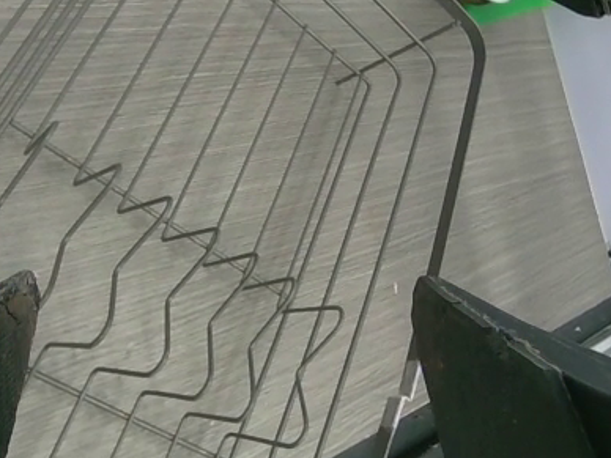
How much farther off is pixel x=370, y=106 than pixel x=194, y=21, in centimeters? Around 10.0 centimeters, I think.
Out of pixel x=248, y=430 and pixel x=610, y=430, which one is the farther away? Looks like pixel x=248, y=430.
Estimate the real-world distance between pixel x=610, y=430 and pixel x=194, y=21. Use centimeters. About 39.7 centimeters.
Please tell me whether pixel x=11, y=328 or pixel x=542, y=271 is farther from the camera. The farther one is pixel x=542, y=271.
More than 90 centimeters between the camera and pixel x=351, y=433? no
